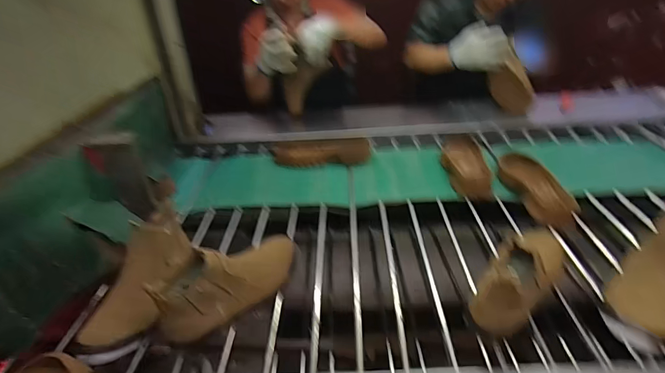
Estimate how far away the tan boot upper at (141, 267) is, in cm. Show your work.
Opposite edges: (170, 199), (92, 347)
Physical span ≈ 29.6 cm
Apparent span = √((170 - 92)² + (347 - 199)²) = 167 px
Focal length ≈ 380 px
Distance = focal length · physical span / apparent span = 380 · 29.6 / 167 = 67.4 cm
